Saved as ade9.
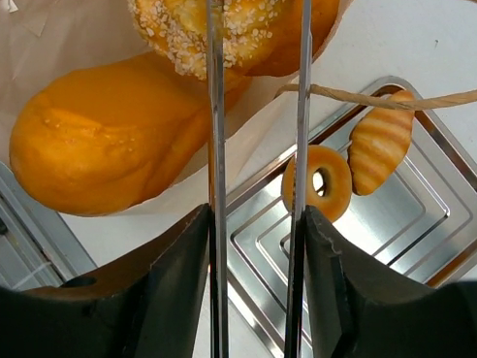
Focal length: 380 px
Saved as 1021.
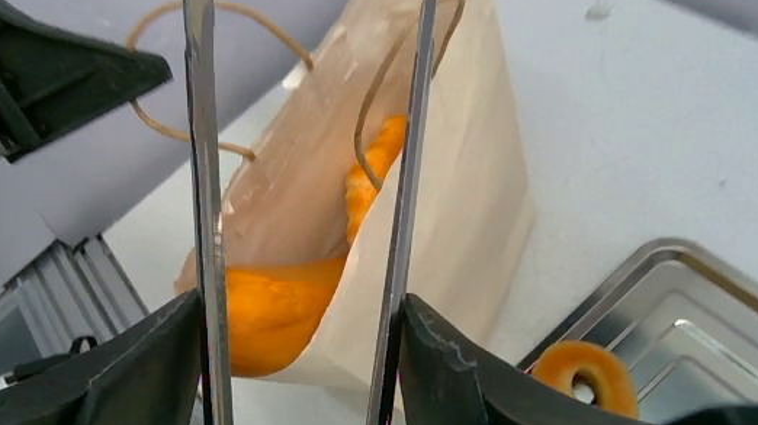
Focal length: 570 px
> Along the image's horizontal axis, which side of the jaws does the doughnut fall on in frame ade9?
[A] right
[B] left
A
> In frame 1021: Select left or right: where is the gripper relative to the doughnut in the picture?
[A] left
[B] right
A
